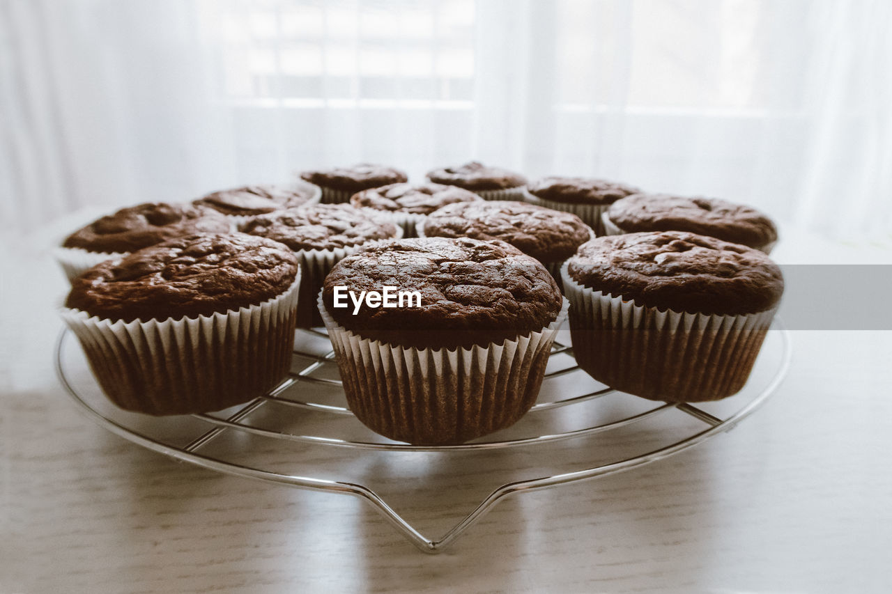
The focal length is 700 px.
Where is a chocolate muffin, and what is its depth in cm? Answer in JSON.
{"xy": [442, 335], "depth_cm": 19.3}
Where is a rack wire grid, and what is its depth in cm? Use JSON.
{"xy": [424, 475], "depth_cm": 19.7}
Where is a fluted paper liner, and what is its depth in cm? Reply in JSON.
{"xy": [440, 383], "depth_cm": 19.9}
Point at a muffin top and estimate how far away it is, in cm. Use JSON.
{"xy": [446, 292], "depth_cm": 20.7}
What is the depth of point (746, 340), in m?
0.228
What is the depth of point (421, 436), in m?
0.207
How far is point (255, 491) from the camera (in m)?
0.190
